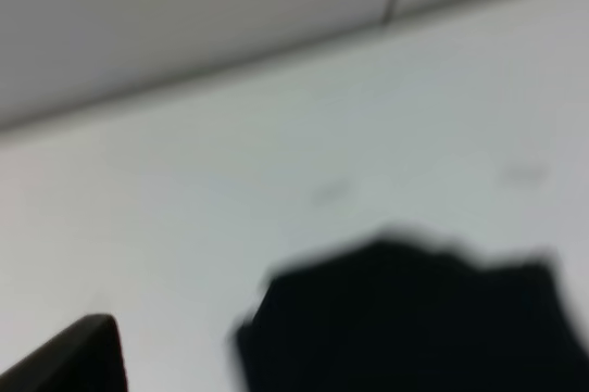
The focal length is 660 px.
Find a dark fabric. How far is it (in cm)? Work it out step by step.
Pixel: (385, 345)
Edges: (238, 345), (578, 345)
Apparent size = 578 - 238 = 340 px
Physical size: about 19.1 cm
Distance = focal length * physical size / apparent size = 660 * 19.1 / 340 = 37.1 cm
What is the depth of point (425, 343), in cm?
37.0
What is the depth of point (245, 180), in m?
0.42
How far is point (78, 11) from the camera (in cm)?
39.7
